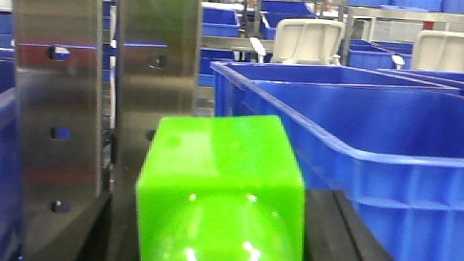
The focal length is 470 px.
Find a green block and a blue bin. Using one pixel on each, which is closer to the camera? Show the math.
Green block: at (220, 167), depth ≈ 9.1 cm
Blue bin: at (377, 167), depth ≈ 27.3 cm
Comparison: 9.1 < 27.3
Closer: green block
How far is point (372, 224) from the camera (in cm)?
28.8
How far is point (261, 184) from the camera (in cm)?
8.7
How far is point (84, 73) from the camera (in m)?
0.288
